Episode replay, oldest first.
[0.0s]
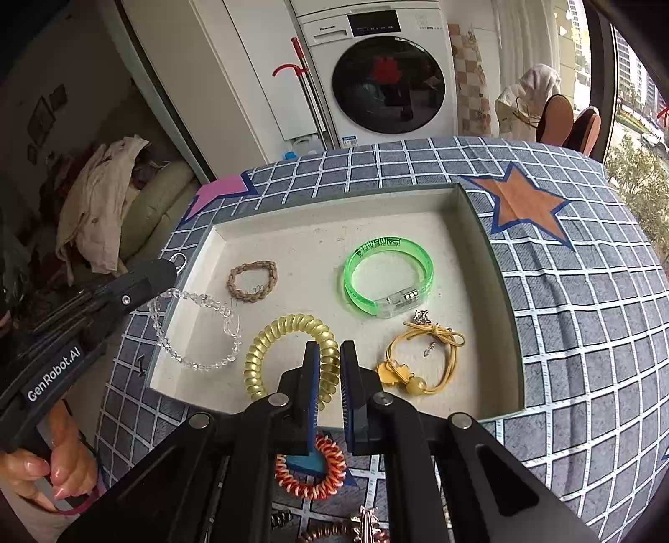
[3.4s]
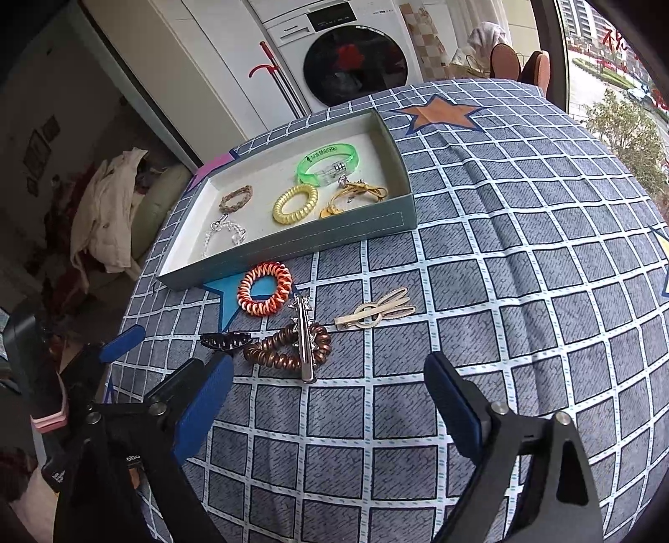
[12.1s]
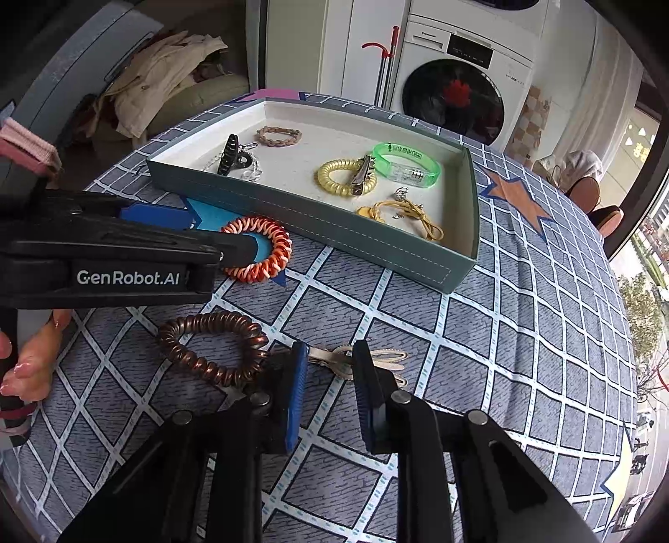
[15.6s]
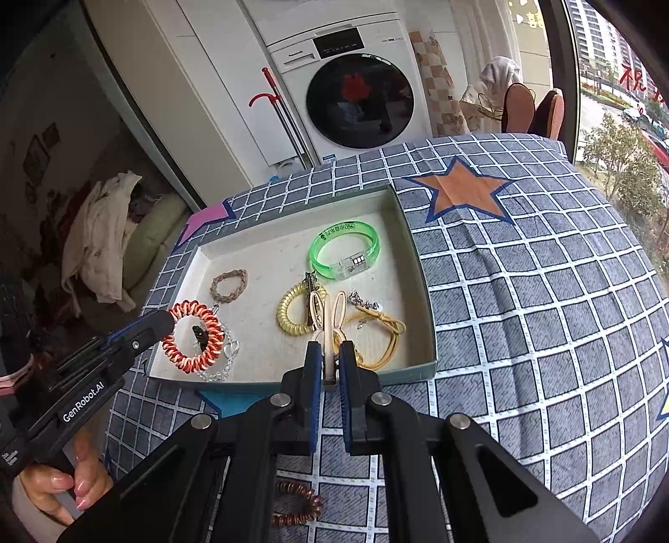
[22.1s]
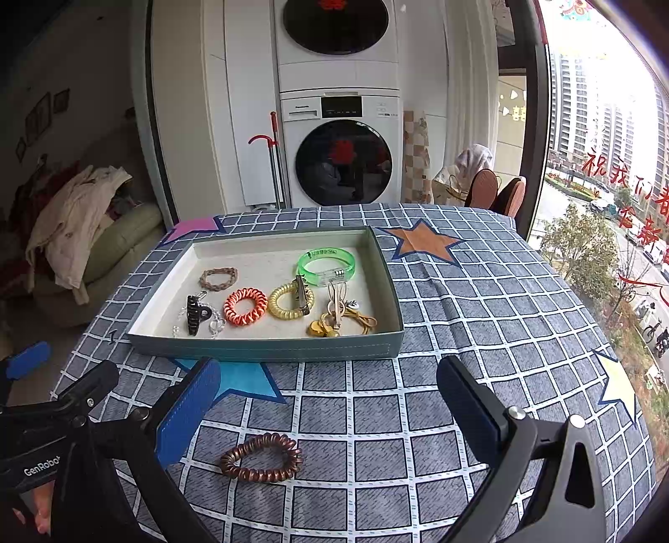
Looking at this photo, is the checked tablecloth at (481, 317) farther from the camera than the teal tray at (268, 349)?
Yes.
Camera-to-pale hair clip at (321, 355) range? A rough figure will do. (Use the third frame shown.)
127 mm.
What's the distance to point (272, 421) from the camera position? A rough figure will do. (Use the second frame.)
156 mm.
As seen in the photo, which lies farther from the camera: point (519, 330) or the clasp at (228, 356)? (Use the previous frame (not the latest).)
The clasp at (228, 356).
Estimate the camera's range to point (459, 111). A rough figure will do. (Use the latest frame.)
871 mm.
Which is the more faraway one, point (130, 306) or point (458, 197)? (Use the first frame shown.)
Point (458, 197).
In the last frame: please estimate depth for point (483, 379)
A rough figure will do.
192 mm.
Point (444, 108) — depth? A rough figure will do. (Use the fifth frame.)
1104 mm.
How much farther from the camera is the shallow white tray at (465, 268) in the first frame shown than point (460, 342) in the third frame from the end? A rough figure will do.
60 mm.
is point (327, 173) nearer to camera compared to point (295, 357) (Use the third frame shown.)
No.
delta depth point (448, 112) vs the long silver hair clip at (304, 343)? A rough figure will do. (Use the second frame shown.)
119 mm.
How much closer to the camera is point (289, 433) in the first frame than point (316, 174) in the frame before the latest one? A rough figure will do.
348 mm.
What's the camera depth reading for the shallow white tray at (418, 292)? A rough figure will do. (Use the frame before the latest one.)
205 mm.
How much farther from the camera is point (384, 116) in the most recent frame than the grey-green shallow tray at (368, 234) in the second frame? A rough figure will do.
843 mm.
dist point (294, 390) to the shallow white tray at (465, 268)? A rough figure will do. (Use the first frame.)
181 mm.
